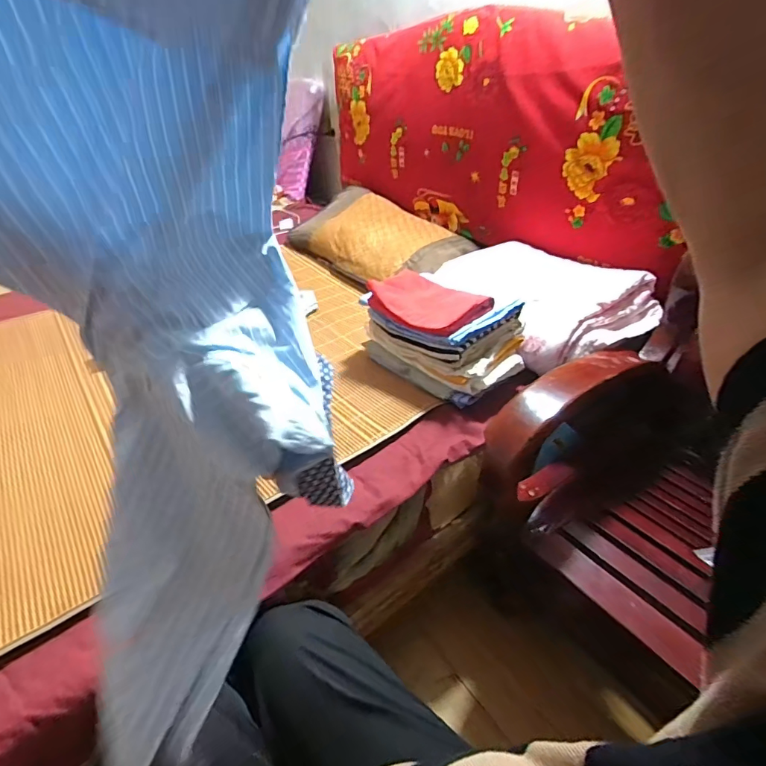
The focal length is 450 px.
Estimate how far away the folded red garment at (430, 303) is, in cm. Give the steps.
Edges: (369, 281), (477, 318)
Real size ~ 23.0 cm
Size in the image = sqrt((477 - 369)**2 + (318 - 281)**2) = 114 px
Distance from the camera = focal length * real size / size in the image = 450 * 23.0 / 114 = 90.8 cm
